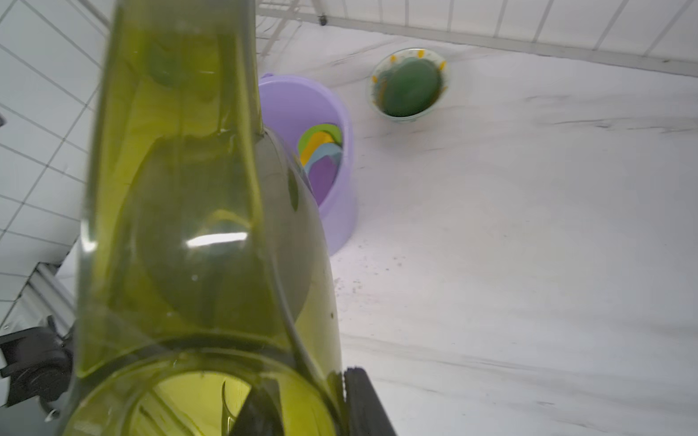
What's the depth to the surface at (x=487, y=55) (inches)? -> That's 20.2 inches.
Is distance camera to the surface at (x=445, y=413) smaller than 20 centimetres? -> no
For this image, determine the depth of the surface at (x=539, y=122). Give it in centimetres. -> I'd estimate 46.2 centimetres.
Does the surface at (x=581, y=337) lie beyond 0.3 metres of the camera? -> yes
